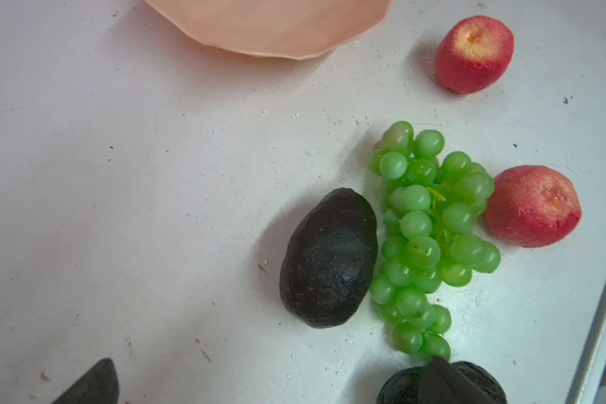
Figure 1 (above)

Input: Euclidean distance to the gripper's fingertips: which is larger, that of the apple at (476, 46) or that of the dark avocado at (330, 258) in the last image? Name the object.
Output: The apple
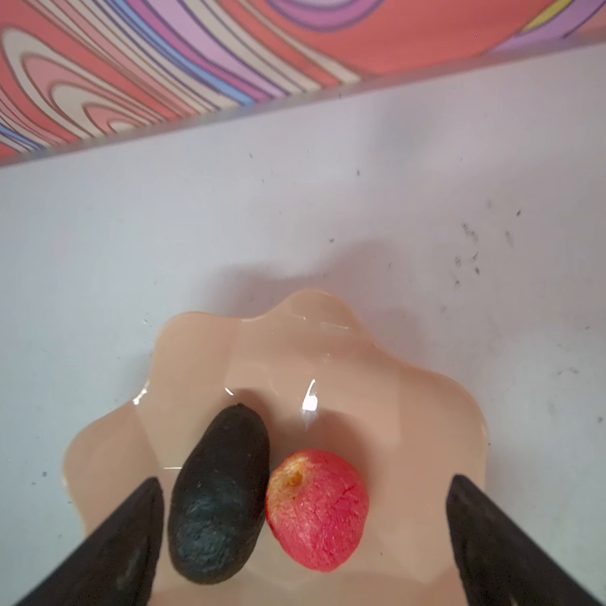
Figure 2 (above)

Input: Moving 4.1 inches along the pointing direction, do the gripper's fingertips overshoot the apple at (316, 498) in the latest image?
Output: Yes
